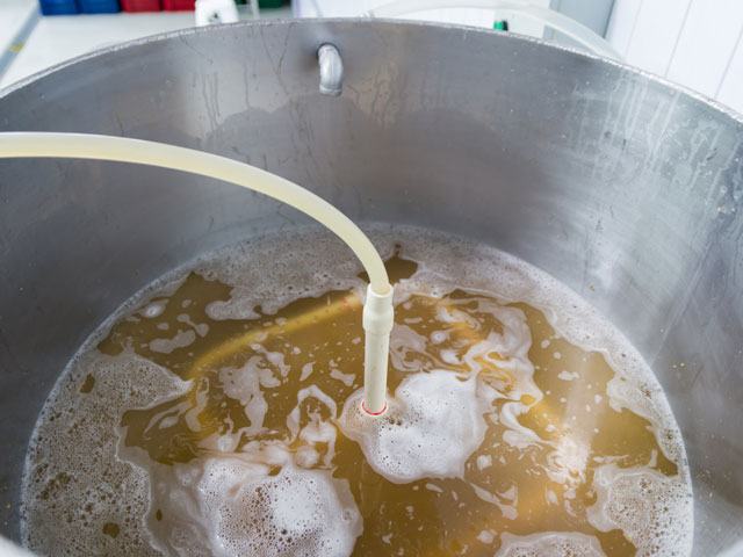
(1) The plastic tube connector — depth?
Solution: 3.6 ft.
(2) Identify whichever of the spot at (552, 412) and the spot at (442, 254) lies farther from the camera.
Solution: The spot at (442, 254).
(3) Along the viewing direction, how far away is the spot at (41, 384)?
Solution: 4.1 ft.
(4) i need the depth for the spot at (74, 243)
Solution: 4.2 ft.
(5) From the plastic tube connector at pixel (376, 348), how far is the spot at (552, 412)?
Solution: 0.9 ft.
